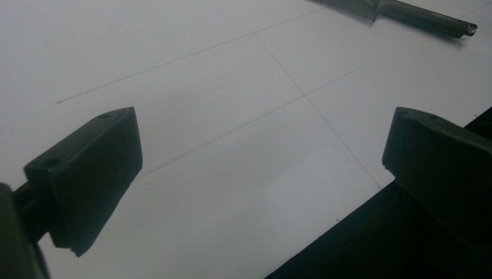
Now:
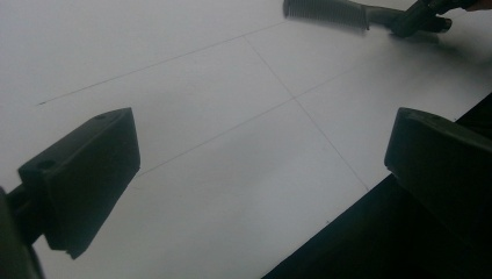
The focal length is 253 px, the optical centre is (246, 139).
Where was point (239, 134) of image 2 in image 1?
[249, 131]
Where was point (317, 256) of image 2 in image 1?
[326, 254]
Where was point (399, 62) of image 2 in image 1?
[416, 57]
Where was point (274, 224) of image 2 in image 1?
[283, 222]
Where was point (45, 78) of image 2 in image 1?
[63, 78]
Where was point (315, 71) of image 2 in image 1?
[326, 67]
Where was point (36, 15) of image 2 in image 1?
[55, 18]
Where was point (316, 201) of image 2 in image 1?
[326, 199]
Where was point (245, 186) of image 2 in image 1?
[254, 183]
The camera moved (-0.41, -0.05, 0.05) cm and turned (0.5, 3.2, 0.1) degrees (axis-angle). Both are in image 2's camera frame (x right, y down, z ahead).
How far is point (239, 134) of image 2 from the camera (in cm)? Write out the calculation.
In image 1: (249, 131)
Lens distortion: small
Without the rotation = (249, 131) rotated by (-0.5, -3.2, -0.1) degrees = (235, 133)
Disparity in x = 235 - 239 = -4 px, too small to triangulate
Depth: about 21.9 cm
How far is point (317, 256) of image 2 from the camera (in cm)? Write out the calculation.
In image 1: (326, 254)
Lens distortion: small
Without the rotation = (326, 254) rotated by (-0.5, -3.2, -0.1) degrees = (311, 255)
Disparity in x = 311 - 317 = -6 px, too small to triangulate
Depth: about 18.5 cm
